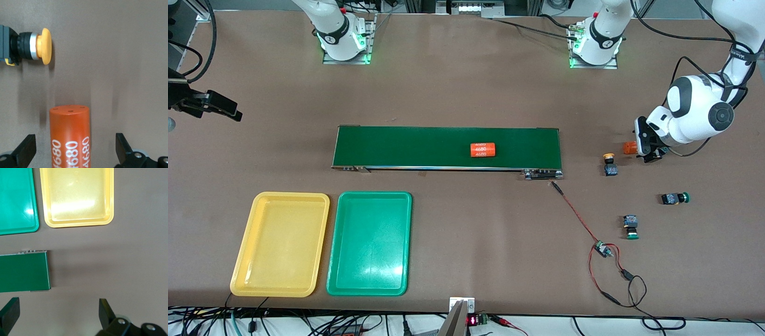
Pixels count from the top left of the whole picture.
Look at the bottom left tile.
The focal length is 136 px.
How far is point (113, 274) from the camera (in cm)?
58.8
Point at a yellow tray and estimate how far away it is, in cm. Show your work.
Position in the image: (77, 196)
Endpoints: (42, 198), (113, 198)
Span in pixels = 113 - 42 = 71 px
Actual span ≈ 26.9 cm
Distance = focal length * actual span / span in pixels = 136 * 26.9 / 71 = 51.5 cm
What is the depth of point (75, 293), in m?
0.61
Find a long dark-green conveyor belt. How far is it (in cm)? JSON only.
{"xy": [2, 273], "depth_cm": 52.4}
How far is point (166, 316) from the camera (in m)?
0.62
